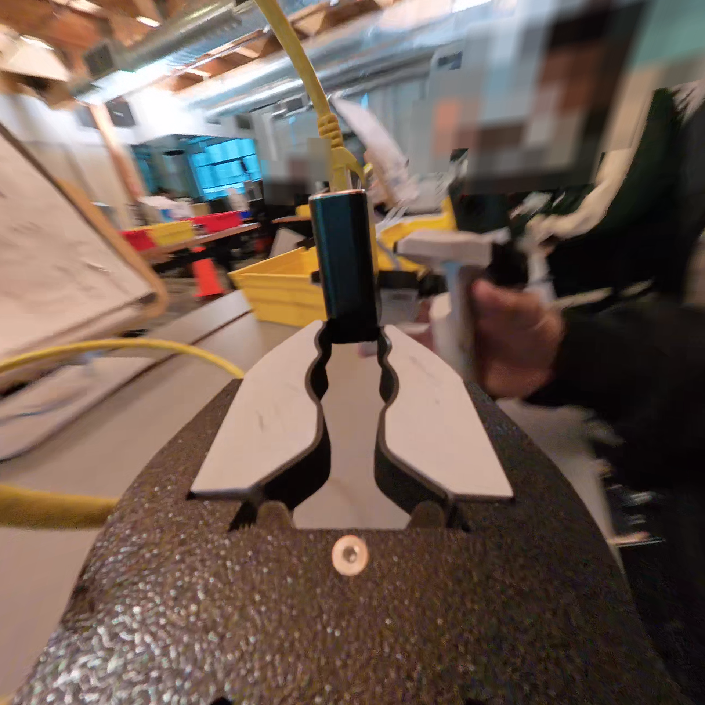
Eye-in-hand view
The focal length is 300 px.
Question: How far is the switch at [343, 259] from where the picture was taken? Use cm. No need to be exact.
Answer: 11 cm

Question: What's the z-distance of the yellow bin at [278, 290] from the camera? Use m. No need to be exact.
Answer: 0.52 m

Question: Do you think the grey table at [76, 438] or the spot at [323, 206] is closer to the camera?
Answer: The spot at [323, 206]

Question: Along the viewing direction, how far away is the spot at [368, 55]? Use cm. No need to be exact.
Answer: 490 cm

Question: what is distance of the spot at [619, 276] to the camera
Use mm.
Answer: 803 mm

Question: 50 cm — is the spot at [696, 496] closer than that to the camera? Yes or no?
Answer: Yes

